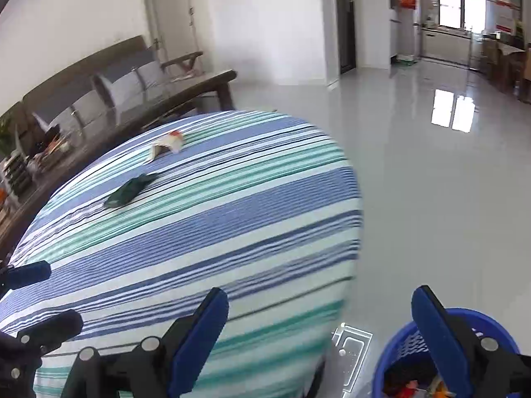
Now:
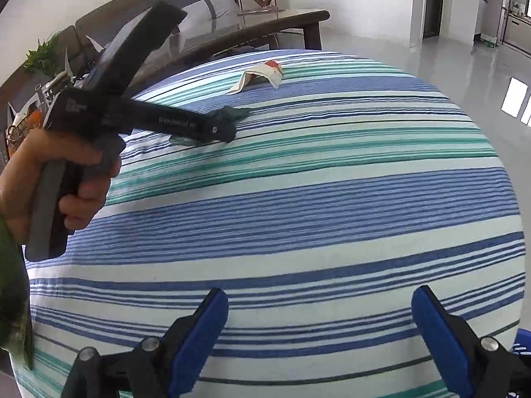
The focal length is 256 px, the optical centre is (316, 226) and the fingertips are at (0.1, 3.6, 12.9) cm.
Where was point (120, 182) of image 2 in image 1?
[72, 240]
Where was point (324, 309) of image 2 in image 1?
[182, 291]
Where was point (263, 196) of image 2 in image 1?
[159, 230]
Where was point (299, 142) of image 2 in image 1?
[186, 190]
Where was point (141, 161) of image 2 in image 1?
[86, 223]
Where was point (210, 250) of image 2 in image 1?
[124, 270]
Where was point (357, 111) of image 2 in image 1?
[232, 157]
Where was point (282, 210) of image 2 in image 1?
[167, 237]
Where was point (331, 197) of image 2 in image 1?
[197, 222]
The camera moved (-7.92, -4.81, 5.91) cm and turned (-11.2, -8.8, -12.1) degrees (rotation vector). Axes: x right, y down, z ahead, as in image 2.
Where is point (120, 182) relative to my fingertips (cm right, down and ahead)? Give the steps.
Same point in image 1: (72, 240)
Lens distortion: too large to triangulate
Depth by eye ≈ 20.3 cm
Right of the camera ≈ -20.4 cm
Down from the camera ≈ -4.6 cm
From the fingertips = (right, down, depth) - fingertips = (-20.4, -4.6, 20.3) - (0.1, 3.6, 12.9) = (-20.5, -8.2, 7.4) cm
Would closing now pinch that exact spot? no
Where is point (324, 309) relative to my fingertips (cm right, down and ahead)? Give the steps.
Same point in image 1: (182, 291)
Lens distortion: too large to triangulate
Depth by eye ≈ 12.5 cm
Right of the camera ≈ 0.4 cm
Down from the camera ≈ 4.3 cm
From the fingertips = (right, down, depth) - fingertips = (0.4, 4.3, 12.5) - (0.1, 3.6, 12.9) = (0.3, 0.7, -0.4) cm
Would closing now pinch that exact spot? yes
